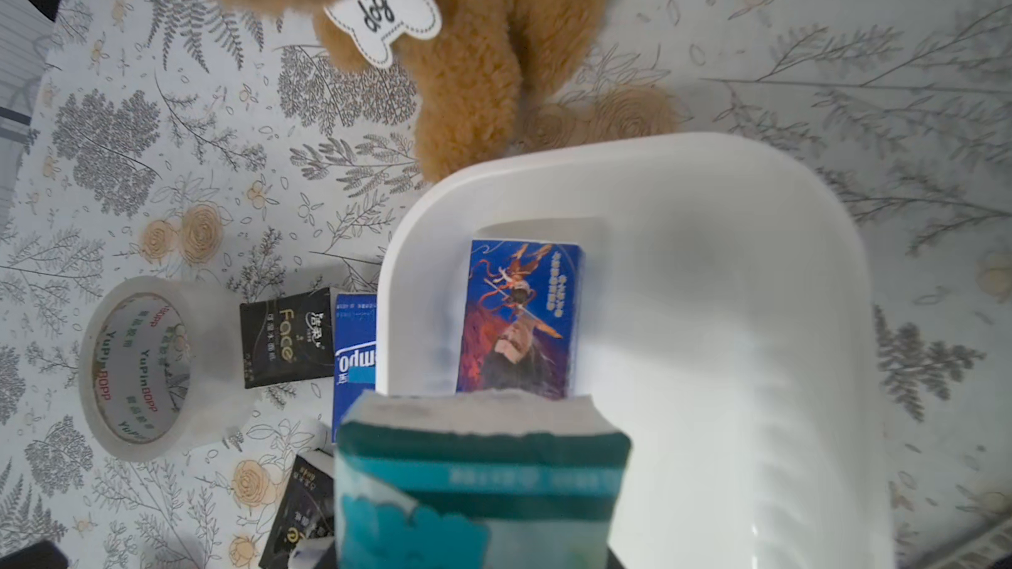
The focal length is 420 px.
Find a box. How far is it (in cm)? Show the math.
Location: (521, 299)
Endpoints: (464, 313), (575, 323)
Span in pixels = √((575 - 464)² + (323 - 313)²) = 111 px
Real span ≈ 5.0 cm
Distance from the camera = focal length · real span / span in pixels = 420 · 5.0 / 111 = 18.9 cm
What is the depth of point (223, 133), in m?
0.292
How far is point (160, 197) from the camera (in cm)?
30.6
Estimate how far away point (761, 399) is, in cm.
18.2
